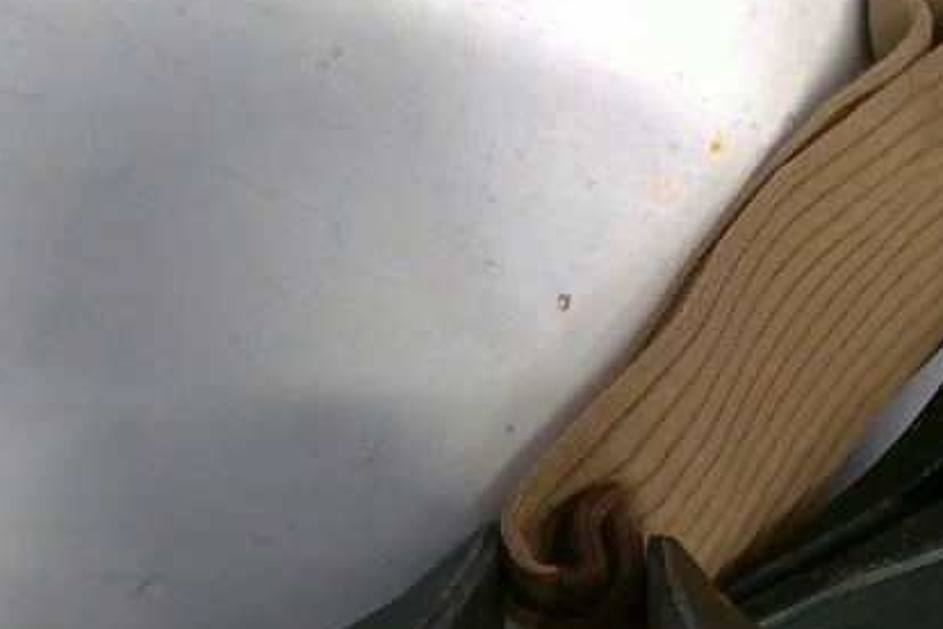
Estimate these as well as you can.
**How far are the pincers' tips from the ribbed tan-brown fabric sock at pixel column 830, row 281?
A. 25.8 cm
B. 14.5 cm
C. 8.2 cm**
C.

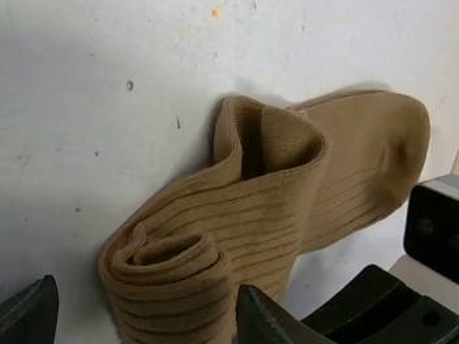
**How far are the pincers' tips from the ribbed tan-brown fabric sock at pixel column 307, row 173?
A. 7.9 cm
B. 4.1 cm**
A.

